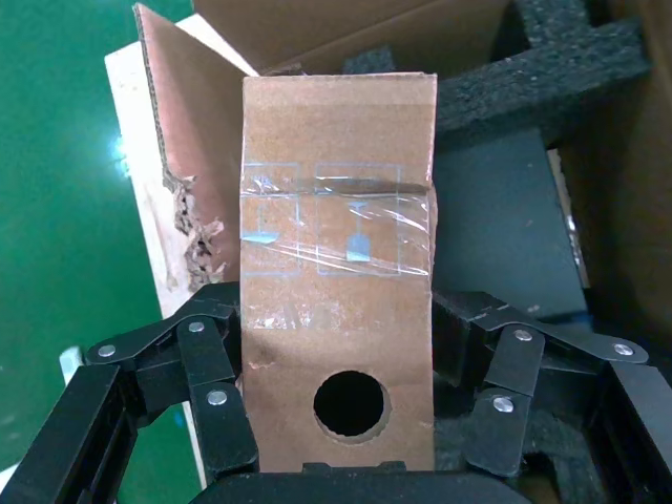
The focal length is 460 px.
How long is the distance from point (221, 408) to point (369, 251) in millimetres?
60

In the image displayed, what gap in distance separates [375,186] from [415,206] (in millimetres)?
12

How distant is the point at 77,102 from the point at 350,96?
0.455 meters

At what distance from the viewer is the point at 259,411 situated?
0.128 m

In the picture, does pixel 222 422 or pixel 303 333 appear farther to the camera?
pixel 303 333

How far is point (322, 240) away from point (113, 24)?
45.4 cm

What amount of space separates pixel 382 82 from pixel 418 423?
0.095 metres

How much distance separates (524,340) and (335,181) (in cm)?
6.4

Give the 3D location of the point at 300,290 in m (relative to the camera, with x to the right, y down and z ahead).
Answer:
(-0.010, 0.011, 0.129)

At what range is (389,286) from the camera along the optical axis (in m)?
0.128

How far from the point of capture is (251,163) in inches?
5.10

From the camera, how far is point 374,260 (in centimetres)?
12.9

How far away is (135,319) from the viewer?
0.476m

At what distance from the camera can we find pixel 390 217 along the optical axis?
128mm

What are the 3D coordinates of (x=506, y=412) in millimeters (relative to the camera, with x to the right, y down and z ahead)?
(33, 31, 92)

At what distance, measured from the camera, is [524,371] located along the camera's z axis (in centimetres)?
10.4

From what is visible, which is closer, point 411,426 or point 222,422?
point 222,422

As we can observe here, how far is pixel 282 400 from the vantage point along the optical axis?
0.420 feet

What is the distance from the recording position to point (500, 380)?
0.101m

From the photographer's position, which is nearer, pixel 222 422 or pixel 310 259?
pixel 222 422

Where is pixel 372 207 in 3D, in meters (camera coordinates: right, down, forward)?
(0.010, -0.012, 0.129)
